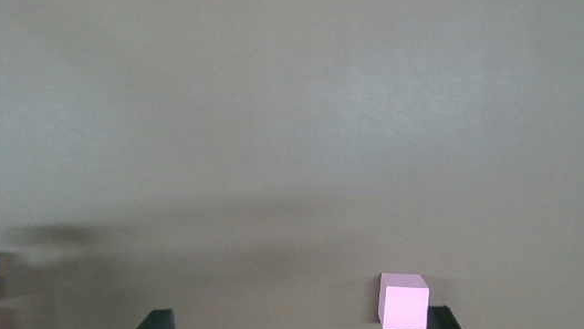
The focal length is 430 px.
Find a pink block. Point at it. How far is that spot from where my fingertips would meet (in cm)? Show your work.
Where the fingertips would meet: pixel (303, 312), depth ≈ 16.4 cm
Pink block: pixel (403, 304), depth ≈ 58.4 cm
Ahead = object depth - fingertip depth = 58.4 - 16.4 = 42.0 cm
Right of the fingertips ≈ 10.9 cm
Down from the fingertips ≈ 14.1 cm
Total distance = √(ahead² + right² + down²) = √(42.0² + 10.9² + 14.1²) = 45.6 cm
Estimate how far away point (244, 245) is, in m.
0.64
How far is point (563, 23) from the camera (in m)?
0.63
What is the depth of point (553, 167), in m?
0.64
